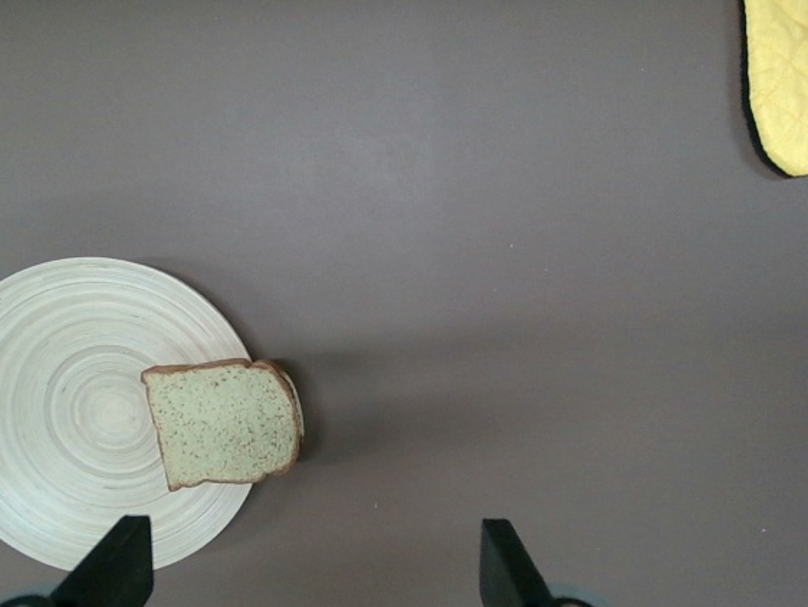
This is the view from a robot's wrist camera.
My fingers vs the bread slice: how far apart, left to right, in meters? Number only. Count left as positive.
0.102
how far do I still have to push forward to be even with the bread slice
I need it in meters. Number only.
0.319
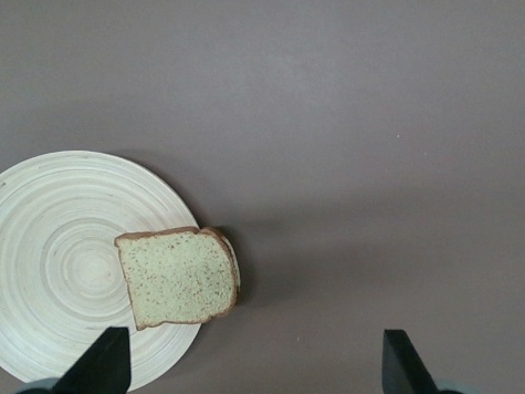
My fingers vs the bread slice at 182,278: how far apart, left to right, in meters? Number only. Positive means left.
0.106
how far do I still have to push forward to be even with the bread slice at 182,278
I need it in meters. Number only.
0.312
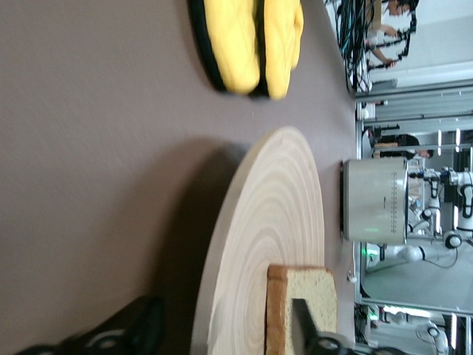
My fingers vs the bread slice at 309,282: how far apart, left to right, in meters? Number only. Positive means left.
-0.070
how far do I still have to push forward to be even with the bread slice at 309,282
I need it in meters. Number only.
0.128
